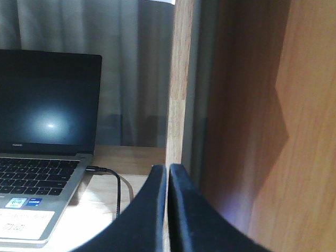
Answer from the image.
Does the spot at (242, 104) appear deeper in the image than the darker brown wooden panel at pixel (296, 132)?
yes
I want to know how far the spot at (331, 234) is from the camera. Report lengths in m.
0.27
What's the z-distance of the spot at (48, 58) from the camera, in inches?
22
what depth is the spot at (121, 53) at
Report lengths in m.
0.66
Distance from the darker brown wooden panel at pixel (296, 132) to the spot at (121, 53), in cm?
48
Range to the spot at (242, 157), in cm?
47
